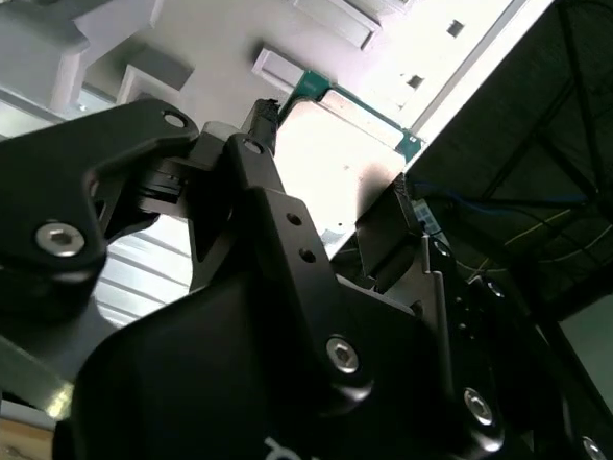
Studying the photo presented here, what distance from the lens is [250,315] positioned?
0.249 feet

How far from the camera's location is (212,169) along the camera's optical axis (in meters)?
0.106

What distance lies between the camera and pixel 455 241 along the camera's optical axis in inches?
56.32

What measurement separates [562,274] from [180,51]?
5.404ft

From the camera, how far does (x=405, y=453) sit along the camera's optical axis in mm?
68

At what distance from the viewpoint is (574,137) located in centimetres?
118.0

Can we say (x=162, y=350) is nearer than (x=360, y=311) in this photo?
Yes

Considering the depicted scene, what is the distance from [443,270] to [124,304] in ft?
1.349

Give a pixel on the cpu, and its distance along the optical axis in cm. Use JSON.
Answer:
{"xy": [344, 128], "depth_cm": 13.5}

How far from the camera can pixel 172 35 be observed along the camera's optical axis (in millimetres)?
266

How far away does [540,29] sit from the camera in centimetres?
102.5

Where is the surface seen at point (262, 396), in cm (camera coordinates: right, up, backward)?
(-0.7, -2.6, -6.4)

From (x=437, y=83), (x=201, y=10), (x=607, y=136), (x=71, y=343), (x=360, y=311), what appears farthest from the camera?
(x=607, y=136)

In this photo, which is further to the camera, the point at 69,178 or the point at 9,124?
the point at 9,124

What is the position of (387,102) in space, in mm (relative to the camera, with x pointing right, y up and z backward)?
(58, 92, -302)

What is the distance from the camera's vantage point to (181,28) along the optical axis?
10.38 inches

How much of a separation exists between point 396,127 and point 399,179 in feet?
0.069

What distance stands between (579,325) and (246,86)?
125.2 cm
